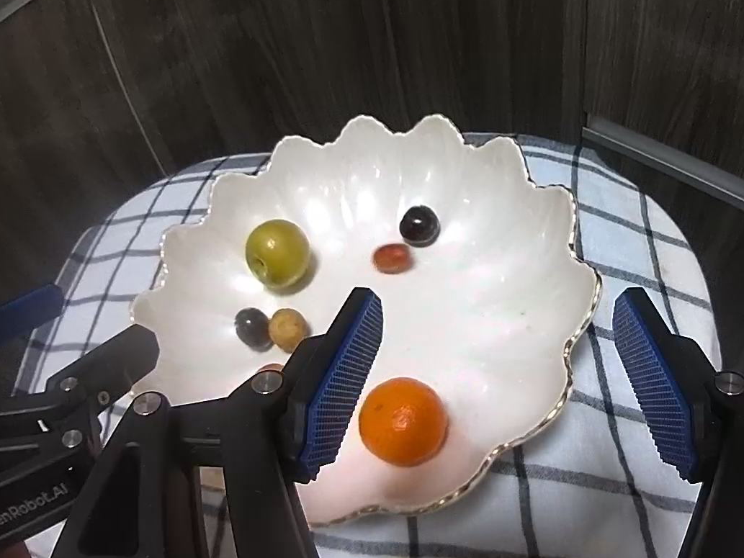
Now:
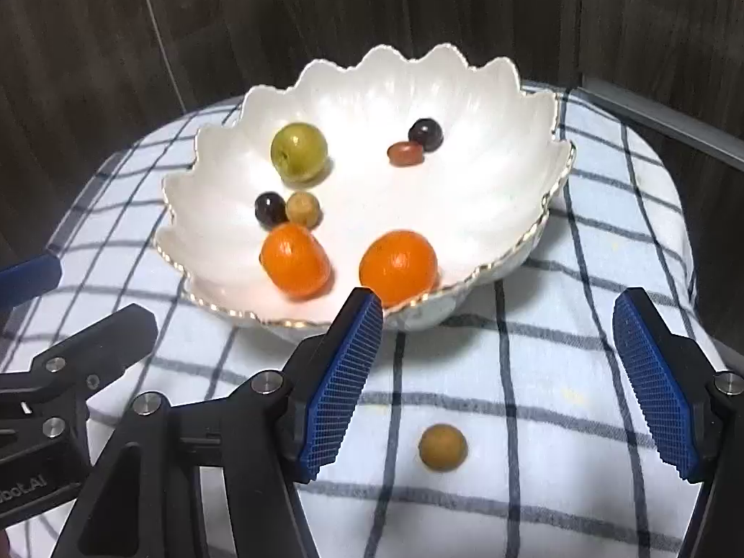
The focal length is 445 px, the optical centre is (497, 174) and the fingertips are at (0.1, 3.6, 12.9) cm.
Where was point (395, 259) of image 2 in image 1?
[396, 418]
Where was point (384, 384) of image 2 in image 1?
[401, 535]
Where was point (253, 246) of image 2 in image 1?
[240, 371]
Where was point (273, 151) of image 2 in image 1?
[248, 256]
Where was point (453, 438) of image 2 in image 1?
out of view
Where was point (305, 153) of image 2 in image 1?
[283, 259]
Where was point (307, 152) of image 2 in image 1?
[285, 258]
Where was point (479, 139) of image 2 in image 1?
[481, 232]
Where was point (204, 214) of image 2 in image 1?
[182, 338]
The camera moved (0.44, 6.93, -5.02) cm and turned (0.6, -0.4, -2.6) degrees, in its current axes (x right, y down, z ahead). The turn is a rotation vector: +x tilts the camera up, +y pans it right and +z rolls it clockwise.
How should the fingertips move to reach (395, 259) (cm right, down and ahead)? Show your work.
In image 1: (396, 418)
Lens distortion: too large to triangulate
Estimated depth ≈ 22.7 cm
Right of the camera ≈ -5.4 cm
Down from the camera ≈ 4.5 cm
Offset = (right, down, depth) − fingertips = (-5.4, 4.5, 22.7) − (0.1, 3.6, 12.9) = (-5.5, 0.9, 9.8) cm
If I closed now, would that point be between the fingertips? no
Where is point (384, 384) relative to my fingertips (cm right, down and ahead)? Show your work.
In image 1: (401, 535)
Lens distortion: too large to triangulate
Estimated depth ≈ 21.4 cm
Right of the camera ≈ -6.0 cm
Down from the camera ≈ 11.3 cm
Offset = (right, down, depth) − fingertips = (-6.0, 11.3, 21.4) − (0.1, 3.6, 12.9) = (-6.1, 7.7, 8.5) cm
If I closed now, would that point be between the fingertips? no
